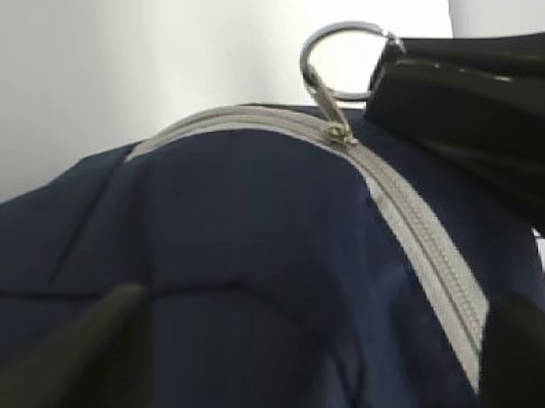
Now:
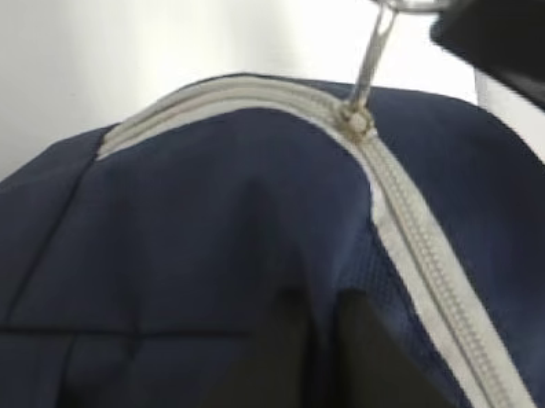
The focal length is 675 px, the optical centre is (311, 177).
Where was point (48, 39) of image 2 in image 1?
[82, 60]
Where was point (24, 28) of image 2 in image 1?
[61, 50]
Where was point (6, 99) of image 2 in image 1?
[45, 112]
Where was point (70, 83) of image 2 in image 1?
[100, 99]
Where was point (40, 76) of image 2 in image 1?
[75, 92]
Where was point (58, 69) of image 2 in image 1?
[90, 87]
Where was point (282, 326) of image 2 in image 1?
on the gripper
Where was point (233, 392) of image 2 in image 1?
on the gripper
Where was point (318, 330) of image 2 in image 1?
on the gripper
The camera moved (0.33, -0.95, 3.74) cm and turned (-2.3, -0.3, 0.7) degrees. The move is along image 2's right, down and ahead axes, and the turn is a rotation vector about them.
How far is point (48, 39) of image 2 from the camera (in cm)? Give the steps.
Match in image 1: (82, 60)
Lens distortion: small
With the camera's turn undone = (82, 60) rotated by (2.3, 0.3, -0.7) degrees = (83, 35)
Shift in x = 83 - 48 = 35 px
Pixels from centre = 83 - 311 = -228 px
Depth = (focal length × move right - pixels from centre × move ahead) / shift = (675 × 0.33 - (-228) × 3.74) / 35 = (222.75 - (-852.72)) / 35 = 1075.47 / 35 = 30.7 cm
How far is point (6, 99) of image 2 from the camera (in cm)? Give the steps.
Match in image 1: (45, 112)
Lens distortion: small
With the camera's turn undone = (45, 112) rotated by (2.3, 0.3, -0.7) degrees = (47, 88)
Shift in x = 47 - 6 = 41 px
Pixels from centre = 47 - 311 = -264 px
Depth = (focal length × move right - pixels from centre × move ahead) / shift = (675 × 0.33 - (-264) × 3.74) / 41 = (222.75 - (-987.36)) / 41 = 1210.11 / 41 = 29.5 cm
